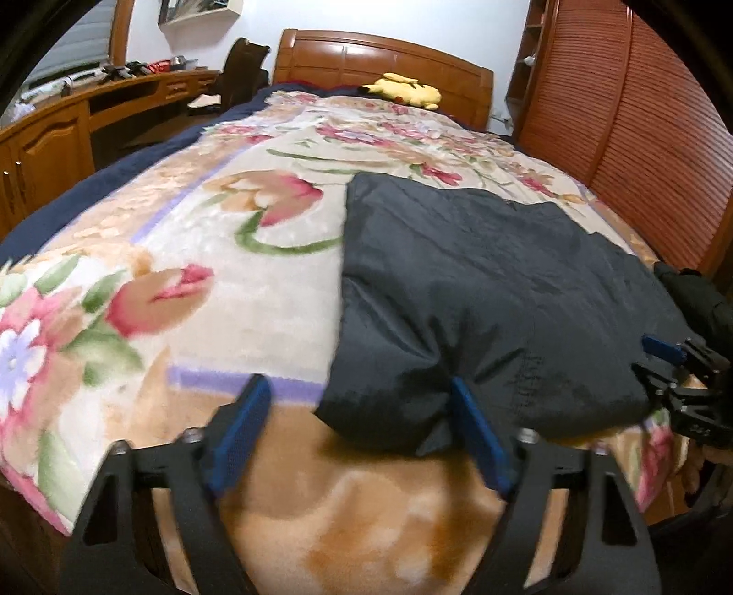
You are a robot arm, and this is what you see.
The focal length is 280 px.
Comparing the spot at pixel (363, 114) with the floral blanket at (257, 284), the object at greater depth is the spot at pixel (363, 114).
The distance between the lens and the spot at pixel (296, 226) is 0.25 m.
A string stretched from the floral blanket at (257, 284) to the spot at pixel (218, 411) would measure 0.11 m.
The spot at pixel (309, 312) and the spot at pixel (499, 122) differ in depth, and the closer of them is the spot at pixel (309, 312).
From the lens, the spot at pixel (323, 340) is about 0.15 m away.
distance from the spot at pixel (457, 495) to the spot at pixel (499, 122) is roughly 2.16 m
